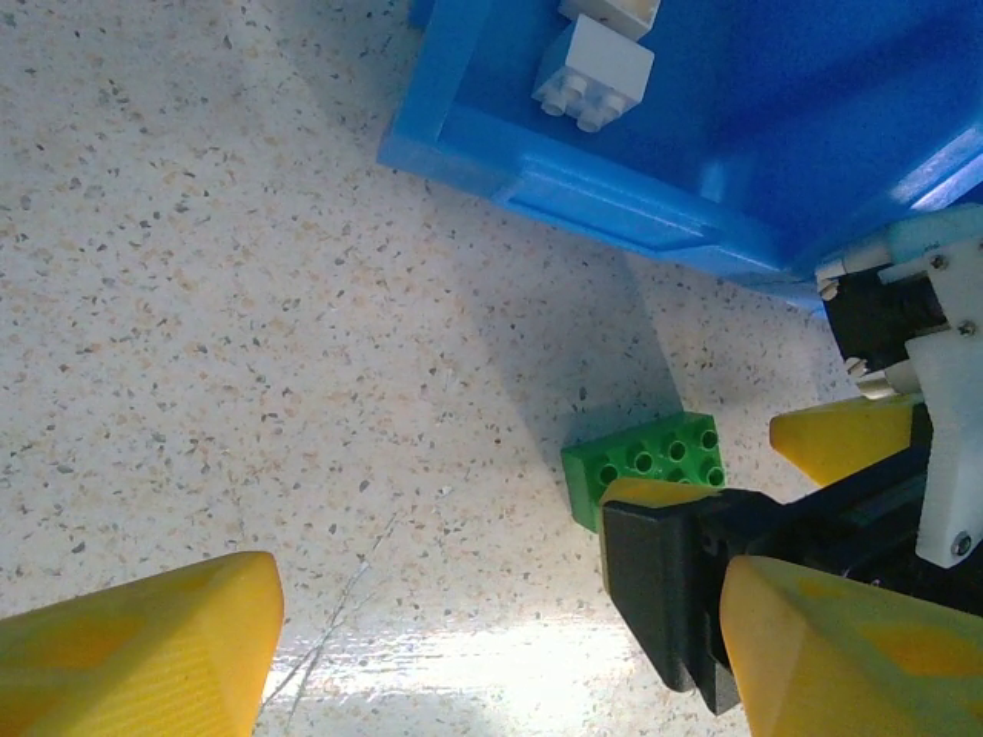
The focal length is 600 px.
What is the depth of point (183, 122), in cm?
19.4
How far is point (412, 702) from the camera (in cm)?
22.9
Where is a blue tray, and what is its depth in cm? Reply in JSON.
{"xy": [796, 123], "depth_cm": 22.5}
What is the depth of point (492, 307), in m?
0.233
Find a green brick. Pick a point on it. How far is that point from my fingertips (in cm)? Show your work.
Where the fingertips would meet: pixel (499, 587), depth ≈ 9.3 cm
Green brick: pixel (673, 449), depth ≈ 24.3 cm
Forward = object depth - fingertip depth = 24.3 - 9.3 = 15.0 cm
Right of the fingertips ≈ 7.3 cm
Down from the fingertips ≈ -0.1 cm
Straight-line distance = √(forward² + right² + down²) = √(15.0² + 7.3² + (-0.1)²) = 16.7 cm
